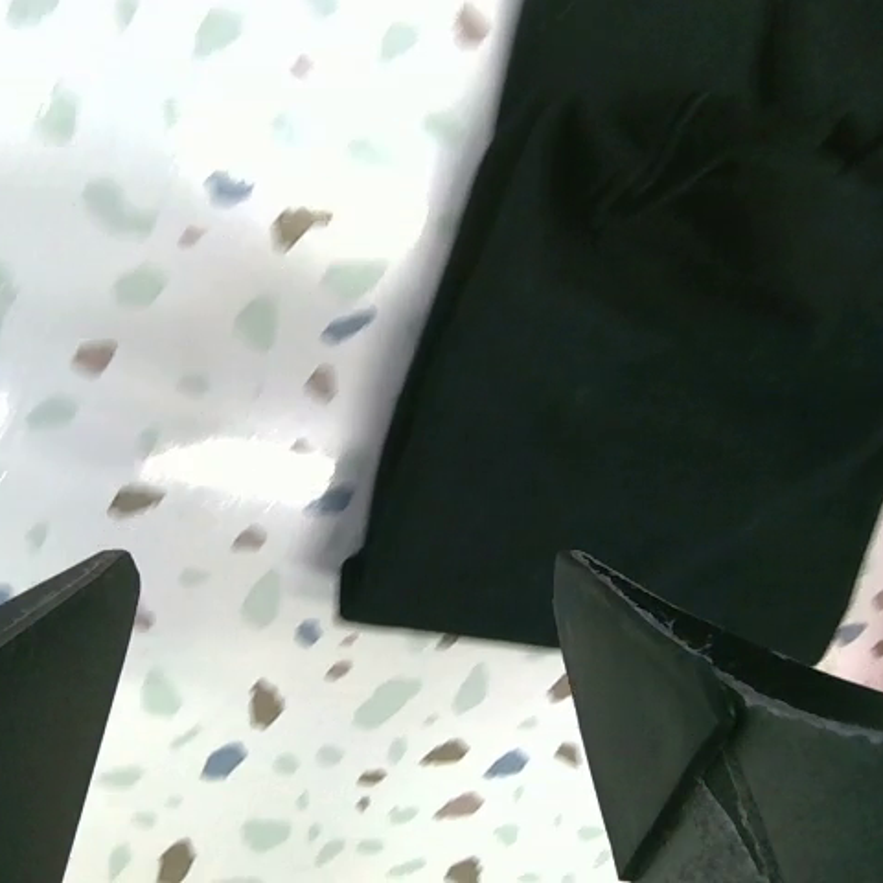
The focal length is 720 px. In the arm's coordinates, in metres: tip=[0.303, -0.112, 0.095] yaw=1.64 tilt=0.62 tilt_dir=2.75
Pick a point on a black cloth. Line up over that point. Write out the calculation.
Black cloth: at (690, 335)
Going straight down, the gripper lands at: (269, 450)
Gap right in the picture ≈ 0.146 m
Gap up in the picture ≈ 0.033 m
Picture right, in the arm's axes = (cos(yaw), sin(yaw)) = (cos(1.64), sin(1.64)) = (-0.069, 0.998)
Picture up, in the arm's axes = (-sin(yaw), cos(yaw)) = (-0.998, -0.069)
Move = gap right · picture right + gap up · picture up = 0.146 · (-0.069, 0.998) + 0.033 · (-0.998, -0.069) = (-0.043, 0.143) m
Target = tip + move = (0.303, -0.112) + (-0.043, 0.143) = (0.260, 0.031) m
Distance to move = √((-0.043)² + 0.143²) = 0.149 m
Lined up to begin with (within 0.02 m)? 0.149 ≥ 0.02, so no
